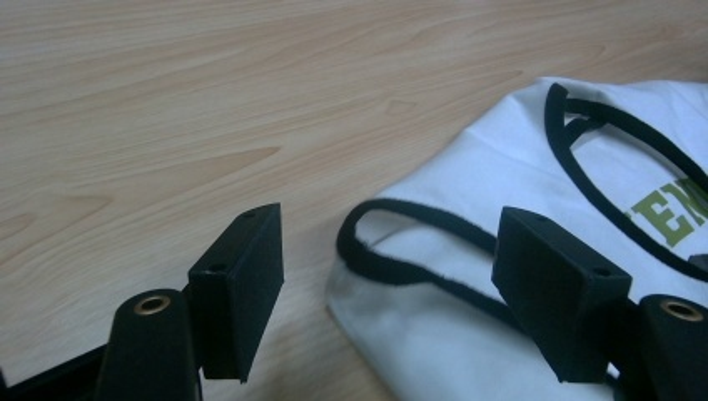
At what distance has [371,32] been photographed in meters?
0.247

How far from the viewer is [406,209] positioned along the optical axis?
135 mm

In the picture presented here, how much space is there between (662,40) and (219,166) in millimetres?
371

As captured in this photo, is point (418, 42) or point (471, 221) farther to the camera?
point (418, 42)

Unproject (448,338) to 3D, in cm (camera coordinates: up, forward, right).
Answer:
(-4.7, 12.4, 3.2)

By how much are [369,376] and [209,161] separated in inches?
4.43

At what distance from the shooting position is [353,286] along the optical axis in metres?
0.121

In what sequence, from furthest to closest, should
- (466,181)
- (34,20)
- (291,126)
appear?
(34,20)
(291,126)
(466,181)

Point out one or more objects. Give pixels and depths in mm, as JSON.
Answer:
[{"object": "black-trimmed shoulder strap", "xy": [381, 266], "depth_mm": 113}]

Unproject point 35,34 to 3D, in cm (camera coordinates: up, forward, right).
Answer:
(9.2, 19.8, -17.5)

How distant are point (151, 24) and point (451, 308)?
23.3cm

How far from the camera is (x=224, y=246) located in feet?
0.252

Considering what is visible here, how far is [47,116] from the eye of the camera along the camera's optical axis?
0.543ft

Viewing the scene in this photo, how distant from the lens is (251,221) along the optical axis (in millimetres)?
89

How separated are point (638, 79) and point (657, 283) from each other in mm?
184

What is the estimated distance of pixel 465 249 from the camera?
139mm

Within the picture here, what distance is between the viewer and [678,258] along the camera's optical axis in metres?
0.160

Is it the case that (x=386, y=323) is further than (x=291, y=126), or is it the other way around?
(x=291, y=126)
